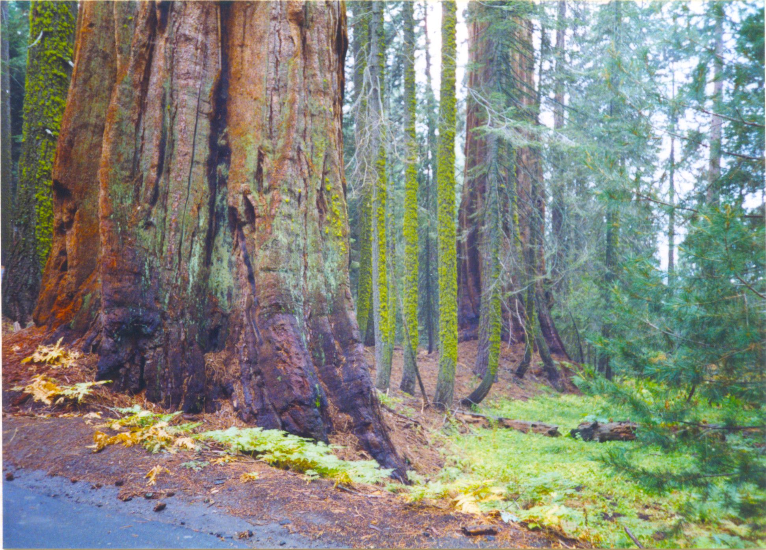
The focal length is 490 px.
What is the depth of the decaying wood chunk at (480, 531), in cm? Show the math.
Endpoints: (461, 531), (498, 529)
Actual span ≈ 20.5 cm
Apparent span = √((498 − 461)² + (531 − 529)²) = 37 px
Distance = focal length × actual span / apparent span = 490 × 20.5 / 37 = 271.5 cm
